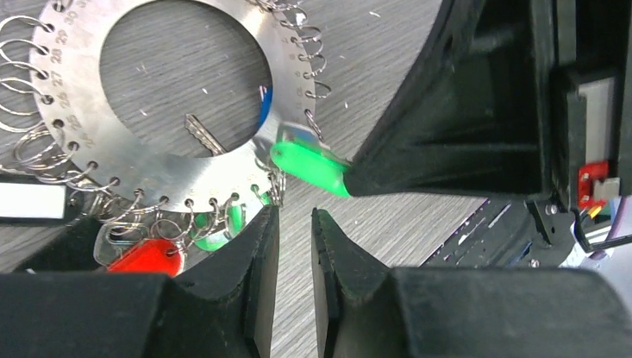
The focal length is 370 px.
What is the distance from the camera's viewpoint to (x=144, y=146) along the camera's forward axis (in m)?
0.179

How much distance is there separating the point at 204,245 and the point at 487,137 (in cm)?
14.1

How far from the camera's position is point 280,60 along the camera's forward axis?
225 mm

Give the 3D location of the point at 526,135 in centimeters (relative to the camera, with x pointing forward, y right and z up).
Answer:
(12.8, 7.1, 1.5)

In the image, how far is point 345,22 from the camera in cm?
25.6

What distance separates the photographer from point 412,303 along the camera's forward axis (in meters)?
0.033

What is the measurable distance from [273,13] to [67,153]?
140 mm

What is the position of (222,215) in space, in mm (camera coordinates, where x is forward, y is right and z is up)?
(196, -50, -19)

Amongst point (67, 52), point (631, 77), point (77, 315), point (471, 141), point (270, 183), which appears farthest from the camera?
point (270, 183)

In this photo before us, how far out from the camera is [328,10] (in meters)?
0.249

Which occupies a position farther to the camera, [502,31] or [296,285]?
[296,285]

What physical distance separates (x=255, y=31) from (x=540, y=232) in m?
0.310

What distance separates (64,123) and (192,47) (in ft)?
0.247

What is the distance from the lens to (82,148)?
165 mm

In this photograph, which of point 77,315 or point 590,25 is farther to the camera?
point 590,25

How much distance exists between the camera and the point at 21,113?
6.12 inches

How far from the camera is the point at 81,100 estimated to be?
0.166 metres

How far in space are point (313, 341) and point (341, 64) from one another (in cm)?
17.7

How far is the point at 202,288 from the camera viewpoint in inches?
2.81

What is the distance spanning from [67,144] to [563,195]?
201 millimetres

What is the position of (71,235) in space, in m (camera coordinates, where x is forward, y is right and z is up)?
(0.158, -0.108, -0.025)

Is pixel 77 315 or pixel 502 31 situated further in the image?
pixel 502 31

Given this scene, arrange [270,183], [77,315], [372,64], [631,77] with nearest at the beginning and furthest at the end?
[77,315] → [631,77] → [270,183] → [372,64]
